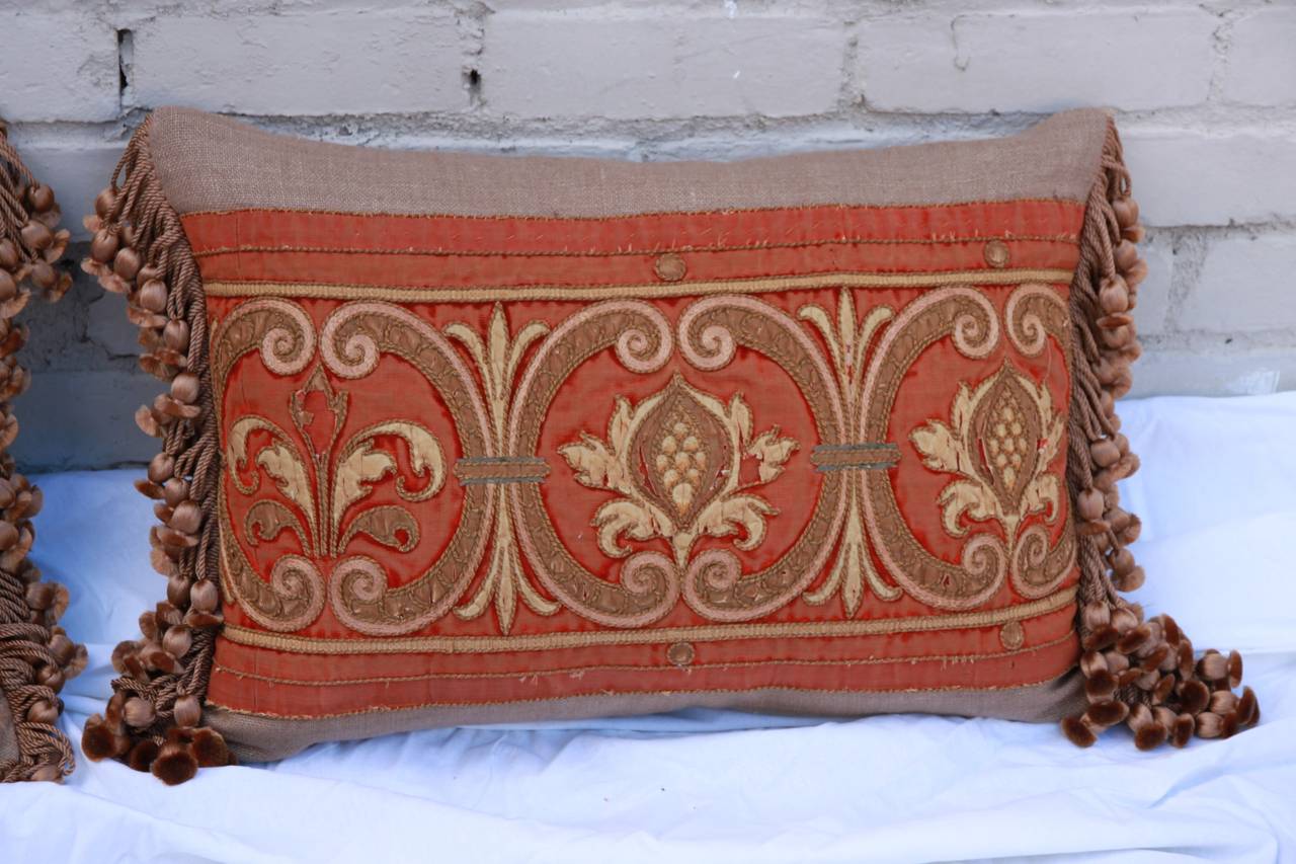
- the rust velvet pillow located at (629, 436) distance to camera: 803 mm
- distance from point (1289, 149) to the rust velvet pillow located at (629, 436): 482 mm
- point (786, 355) / the white brick located at (660, 65) distance: 218 mm
- the white brick located at (660, 65) depth from viewpoint: 923 mm
- range point (954, 375) to point (1069, 33): 255 mm
- camera-nearest of point (786, 355) and point (1069, 33): point (786, 355)
- camera-nearest of point (954, 375) and point (1289, 149): point (954, 375)
